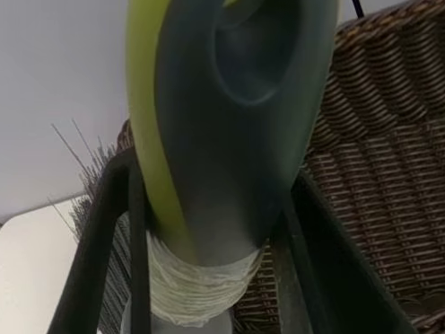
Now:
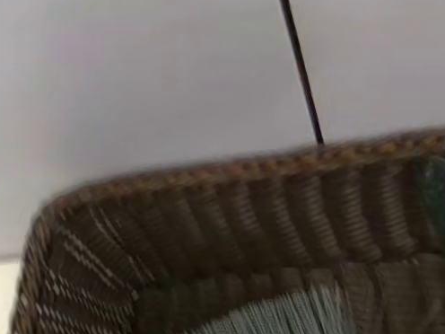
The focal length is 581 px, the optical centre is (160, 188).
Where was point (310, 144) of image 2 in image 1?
[351, 18]
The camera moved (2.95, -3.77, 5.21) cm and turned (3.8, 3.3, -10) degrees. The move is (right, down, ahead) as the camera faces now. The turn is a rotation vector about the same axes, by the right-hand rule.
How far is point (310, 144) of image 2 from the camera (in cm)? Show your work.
In image 1: (351, 18)
Lens distortion: small
Corrected for the turn = (351, 18) rotated by (-3.8, -3.3, 10) degrees = (334, 93)
Shift in y = 93 − 144 = -51 px
Pixels from centre = 93 − 188 = -95 px
Depth = (focal length × move down − pixels from centre × move ahead) ÷ shift = (581 × (-3.77) − (-95) × 5.21) ÷ (-51) = (-2190.37 − (-494.95)) ÷ (-51) = -1695.42 ÷ (-51) = 33.2 cm
